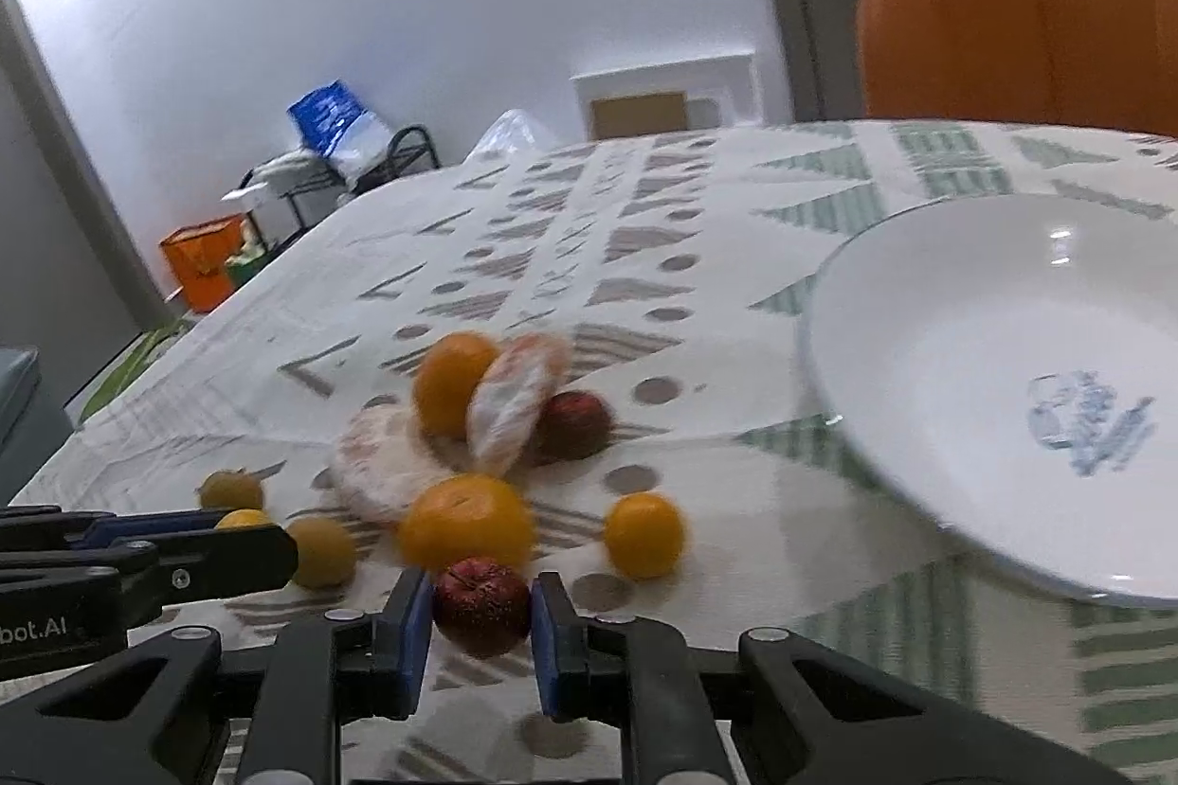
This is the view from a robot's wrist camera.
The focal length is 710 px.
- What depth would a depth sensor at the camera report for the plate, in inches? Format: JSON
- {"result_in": 7.9}
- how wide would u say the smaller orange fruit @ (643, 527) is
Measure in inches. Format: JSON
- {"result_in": 0.9}
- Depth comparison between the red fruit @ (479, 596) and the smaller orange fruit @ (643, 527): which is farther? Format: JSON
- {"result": "smaller orange fruit"}
